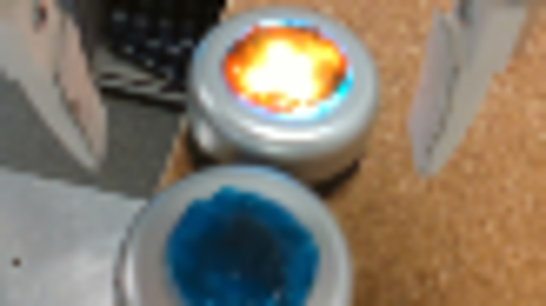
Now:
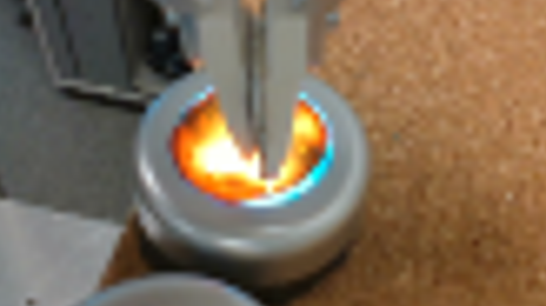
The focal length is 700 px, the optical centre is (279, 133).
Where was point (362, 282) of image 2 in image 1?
[370, 188]
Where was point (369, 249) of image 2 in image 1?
[374, 163]
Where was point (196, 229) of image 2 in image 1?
[246, 135]
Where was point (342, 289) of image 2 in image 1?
[354, 193]
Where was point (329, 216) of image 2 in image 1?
[351, 126]
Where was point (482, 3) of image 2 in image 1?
out of view
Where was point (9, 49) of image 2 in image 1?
out of view
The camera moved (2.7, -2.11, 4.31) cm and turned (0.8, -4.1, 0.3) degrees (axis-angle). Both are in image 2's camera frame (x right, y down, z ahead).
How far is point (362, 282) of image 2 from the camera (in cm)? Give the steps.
Same point in image 1: (370, 188)
Lens distortion: small
Without the rotation = (370, 188) rotated by (-0.8, 4.1, -0.3) degrees = (422, 198)
Disparity in y = 198 - 282 = -84 px
Pixels from centre = 198 - 133 = 65 px
Depth = (focal length * move down - pixels from centre * move ahead) / disparity = (700 * (-2.11) - 65 * 4.31) / (-84) = (-1477 - 280.15) / (-84) = -1757.15 / (-84) = 20.9 cm
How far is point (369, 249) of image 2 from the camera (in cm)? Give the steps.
Same point in image 1: (374, 163)
Lens distortion: small
Without the rotation = (374, 163) rotated by (-0.8, 4.1, -0.3) degrees = (426, 173)
Disparity in y = 173 - 249 = -76 px
Pixels from centre = 173 - 133 = 40 px
Depth = (focal length * move down - pixels from centre * move ahead) / disparity = (700 * (-2.11) - 40 * 4.31) / (-76) = (-1477 - 172.4) / (-76) = -1649.4 / (-76) = 21.7 cm
